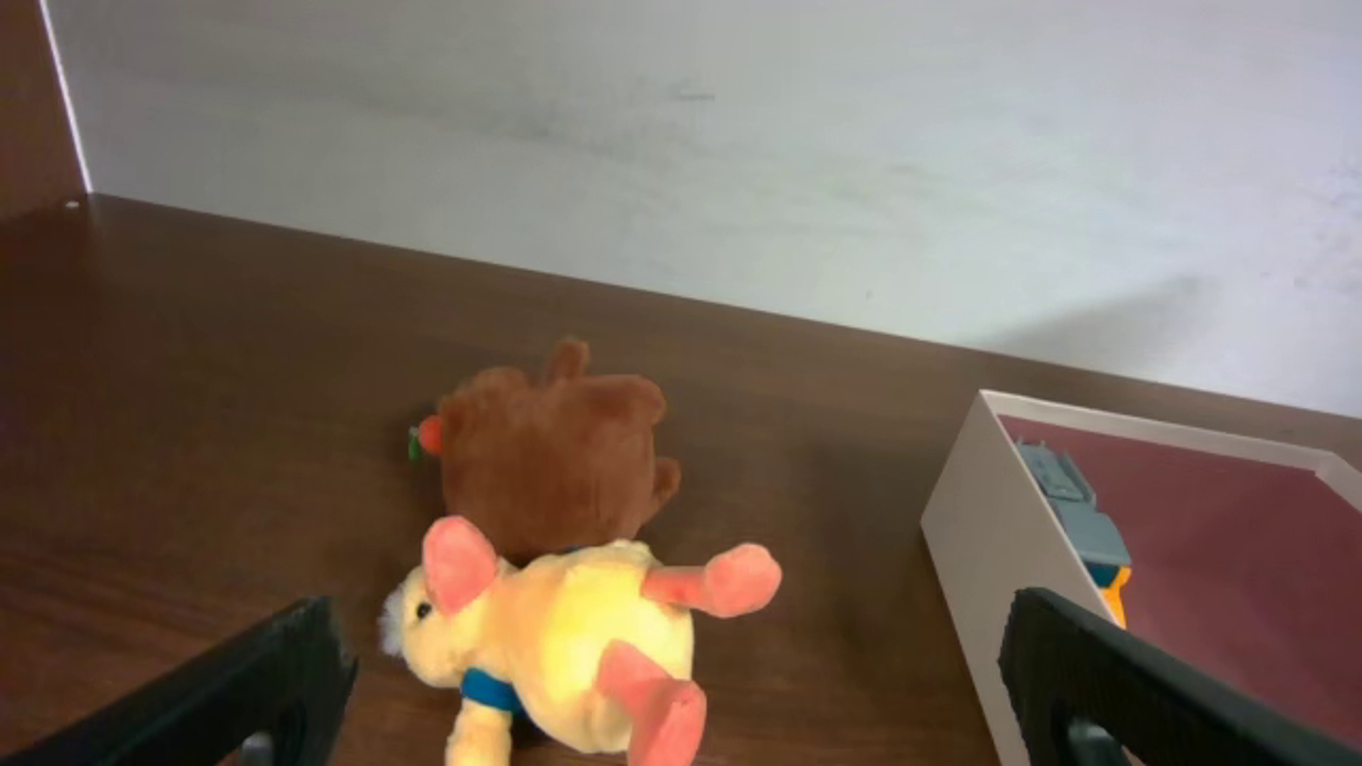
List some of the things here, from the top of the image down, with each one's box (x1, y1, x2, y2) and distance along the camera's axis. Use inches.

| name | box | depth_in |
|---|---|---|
| brown plush toy | [413, 338, 681, 566] | 11.4 |
| white box | [921, 392, 1362, 766] | 15.2 |
| yellow plush toy | [383, 517, 781, 766] | 8.6 |

